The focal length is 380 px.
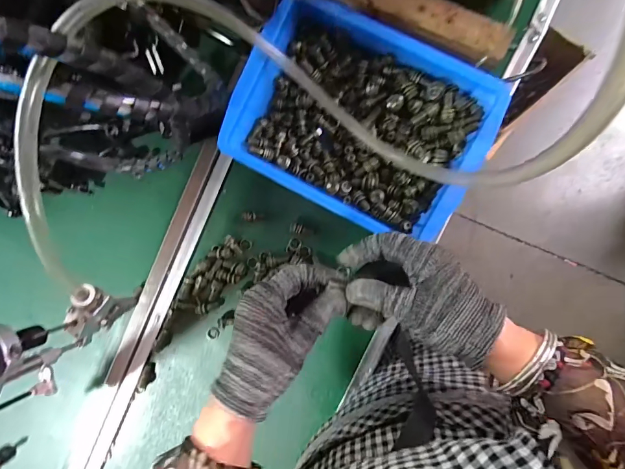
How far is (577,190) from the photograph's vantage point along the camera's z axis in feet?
3.779

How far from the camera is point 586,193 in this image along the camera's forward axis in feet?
3.736

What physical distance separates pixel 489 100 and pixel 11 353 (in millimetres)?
448

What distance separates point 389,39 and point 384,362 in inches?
14.32

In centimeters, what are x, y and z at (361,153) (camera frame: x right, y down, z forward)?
(5.5, -9.1, 42.4)

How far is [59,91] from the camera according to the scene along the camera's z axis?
0.841 feet

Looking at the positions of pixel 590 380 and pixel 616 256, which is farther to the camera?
pixel 616 256

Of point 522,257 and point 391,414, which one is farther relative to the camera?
point 522,257

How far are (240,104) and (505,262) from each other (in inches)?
40.28

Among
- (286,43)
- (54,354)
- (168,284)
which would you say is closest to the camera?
(54,354)

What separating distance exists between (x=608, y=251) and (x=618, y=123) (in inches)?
17.37

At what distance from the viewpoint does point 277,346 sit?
288 millimetres

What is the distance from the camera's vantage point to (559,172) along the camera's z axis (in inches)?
46.40

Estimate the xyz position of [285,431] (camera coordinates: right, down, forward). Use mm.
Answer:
(-33, 242, 469)

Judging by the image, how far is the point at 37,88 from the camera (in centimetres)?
24.2

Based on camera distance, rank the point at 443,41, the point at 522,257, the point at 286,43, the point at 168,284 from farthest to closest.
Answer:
1. the point at 522,257
2. the point at 168,284
3. the point at 286,43
4. the point at 443,41

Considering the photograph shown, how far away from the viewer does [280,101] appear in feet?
1.450

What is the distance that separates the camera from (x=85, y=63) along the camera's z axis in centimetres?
23.2

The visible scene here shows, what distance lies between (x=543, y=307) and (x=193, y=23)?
1.148 metres

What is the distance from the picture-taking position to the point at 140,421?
19.96 inches

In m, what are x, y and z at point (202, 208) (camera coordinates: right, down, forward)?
(-0.138, -0.033, 0.479)

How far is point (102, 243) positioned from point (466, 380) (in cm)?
47.3

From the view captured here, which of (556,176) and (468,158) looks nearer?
(468,158)
